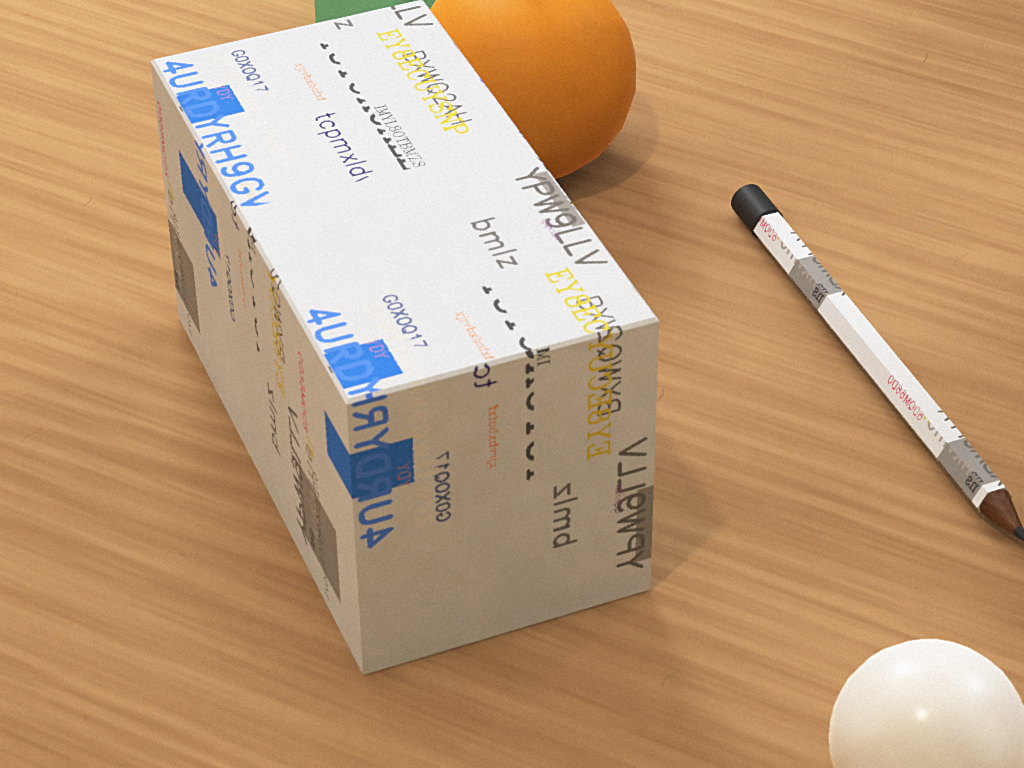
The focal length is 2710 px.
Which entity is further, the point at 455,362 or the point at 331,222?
the point at 331,222

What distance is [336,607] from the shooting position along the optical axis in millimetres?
593

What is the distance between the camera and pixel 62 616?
600 millimetres

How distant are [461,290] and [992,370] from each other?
16.4 centimetres

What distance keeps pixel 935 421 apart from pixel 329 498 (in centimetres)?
15.3

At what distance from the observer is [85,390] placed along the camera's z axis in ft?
2.168

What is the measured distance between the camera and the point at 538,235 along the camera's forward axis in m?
0.577

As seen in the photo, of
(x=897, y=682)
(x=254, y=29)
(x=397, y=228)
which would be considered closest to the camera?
(x=897, y=682)

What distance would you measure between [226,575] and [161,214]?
141 mm

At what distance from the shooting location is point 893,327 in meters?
0.677

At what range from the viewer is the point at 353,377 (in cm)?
54.1

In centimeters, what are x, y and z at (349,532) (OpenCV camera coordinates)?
(-3.4, 3.1, 56.2)

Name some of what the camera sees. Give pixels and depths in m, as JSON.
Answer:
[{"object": "box", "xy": [409, 331], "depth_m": 0.553}]

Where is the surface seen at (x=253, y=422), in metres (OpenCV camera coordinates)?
(-0.060, 0.009, 0.627)

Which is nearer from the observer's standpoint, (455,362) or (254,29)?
(455,362)

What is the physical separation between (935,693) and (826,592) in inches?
3.15

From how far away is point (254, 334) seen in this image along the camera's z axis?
60.1cm

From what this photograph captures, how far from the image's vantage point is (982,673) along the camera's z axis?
1.746ft
